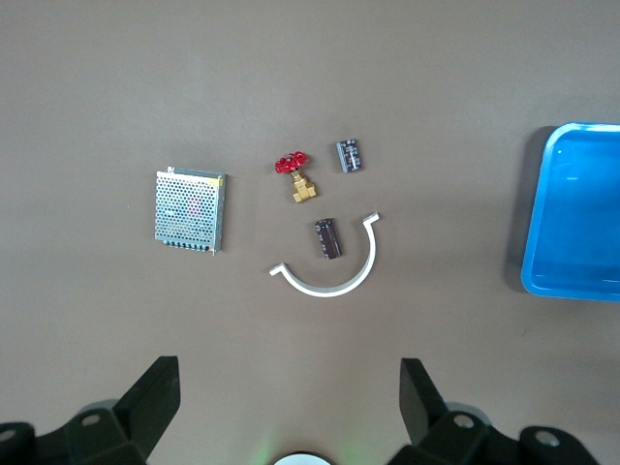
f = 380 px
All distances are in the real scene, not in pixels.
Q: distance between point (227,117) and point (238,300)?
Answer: 0.31 m
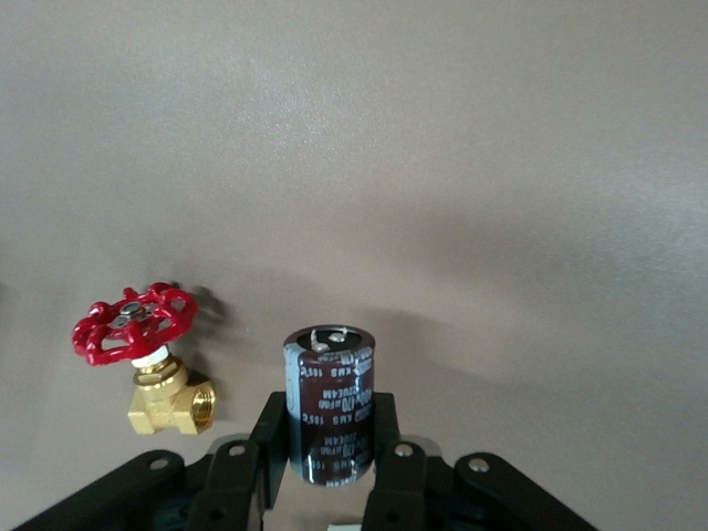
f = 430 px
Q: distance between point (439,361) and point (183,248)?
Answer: 0.14 m
